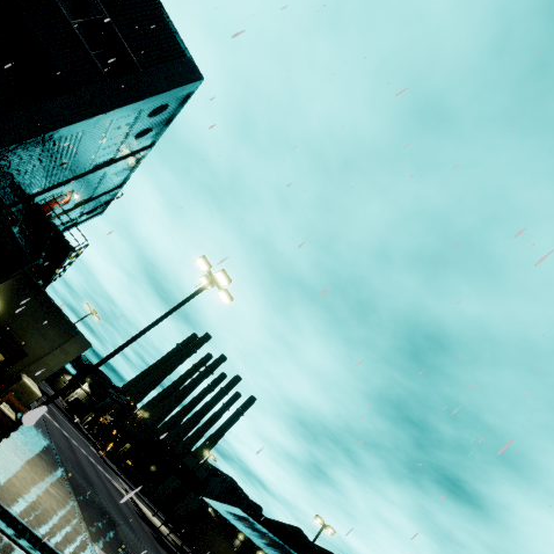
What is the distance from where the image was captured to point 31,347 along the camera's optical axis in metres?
20.0

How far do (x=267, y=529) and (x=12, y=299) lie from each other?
138 ft

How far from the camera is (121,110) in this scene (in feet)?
53.8

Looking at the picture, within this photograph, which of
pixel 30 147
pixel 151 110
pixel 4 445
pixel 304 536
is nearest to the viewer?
pixel 4 445

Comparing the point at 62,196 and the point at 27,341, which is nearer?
the point at 27,341

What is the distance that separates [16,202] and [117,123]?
7070 millimetres

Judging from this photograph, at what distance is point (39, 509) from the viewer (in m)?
10.8

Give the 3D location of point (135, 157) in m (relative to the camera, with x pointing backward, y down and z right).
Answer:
(-24.84, -7.34, -8.78)

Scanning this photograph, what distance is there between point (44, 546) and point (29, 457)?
7.70 m

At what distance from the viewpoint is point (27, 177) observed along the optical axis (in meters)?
18.3

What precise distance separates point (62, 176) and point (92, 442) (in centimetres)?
5909

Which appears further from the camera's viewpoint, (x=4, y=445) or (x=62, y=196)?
(x=62, y=196)

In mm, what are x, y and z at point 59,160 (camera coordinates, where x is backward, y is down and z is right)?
(-18569, -5246, -9972)

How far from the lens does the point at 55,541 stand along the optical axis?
31.5 feet

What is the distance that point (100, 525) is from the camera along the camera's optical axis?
1740 centimetres

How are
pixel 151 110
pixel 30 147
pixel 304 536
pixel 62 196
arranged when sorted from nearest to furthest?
pixel 30 147, pixel 151 110, pixel 62 196, pixel 304 536

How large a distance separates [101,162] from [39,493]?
17.6 metres

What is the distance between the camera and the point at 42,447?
19.4 metres

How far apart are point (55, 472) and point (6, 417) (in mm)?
5832

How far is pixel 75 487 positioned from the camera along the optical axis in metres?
20.2

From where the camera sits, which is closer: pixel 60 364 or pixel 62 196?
pixel 60 364

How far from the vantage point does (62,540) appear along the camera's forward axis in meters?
10.1

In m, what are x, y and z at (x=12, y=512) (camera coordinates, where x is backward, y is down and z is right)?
(-8.76, 5.65, -6.25)
